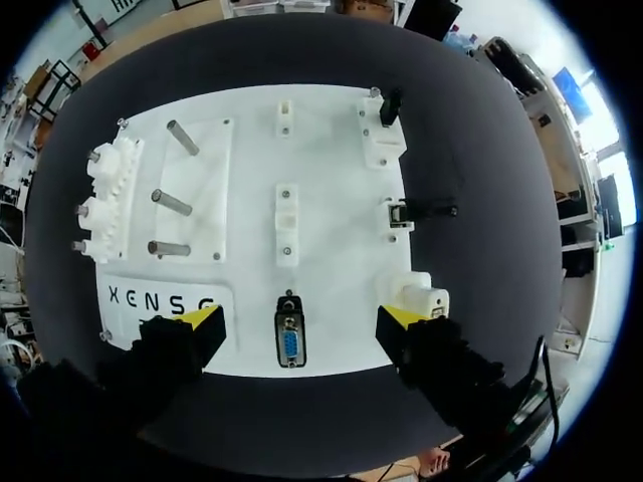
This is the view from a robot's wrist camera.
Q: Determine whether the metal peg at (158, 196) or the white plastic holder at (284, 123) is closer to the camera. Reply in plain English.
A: Between the metal peg at (158, 196) and the white plastic holder at (284, 123), the one closer to the camera is the metal peg.
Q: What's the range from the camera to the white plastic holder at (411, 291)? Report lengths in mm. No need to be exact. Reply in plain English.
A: The camera is separated from the white plastic holder at (411, 291) by 114 mm.
